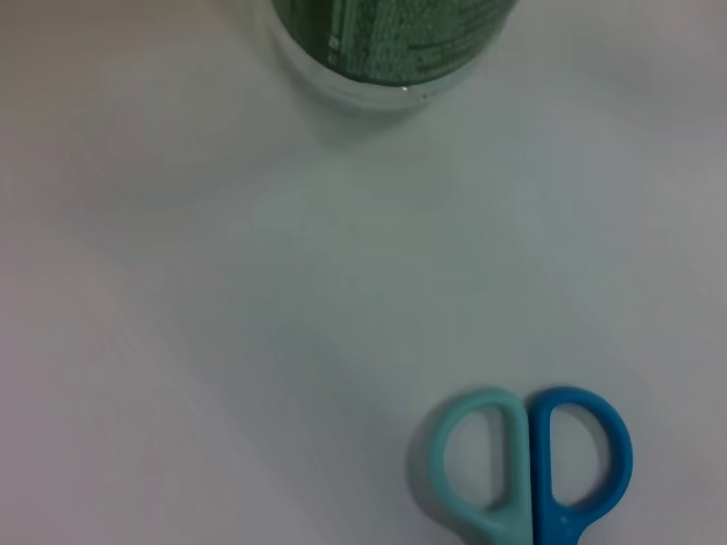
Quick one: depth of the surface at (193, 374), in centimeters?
18.2 cm

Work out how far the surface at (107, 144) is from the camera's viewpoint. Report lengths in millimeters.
185 mm

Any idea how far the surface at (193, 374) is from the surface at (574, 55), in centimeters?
13.3 cm

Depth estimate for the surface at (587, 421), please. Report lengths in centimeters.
18.6 cm

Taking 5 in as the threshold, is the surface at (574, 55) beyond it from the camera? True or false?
true

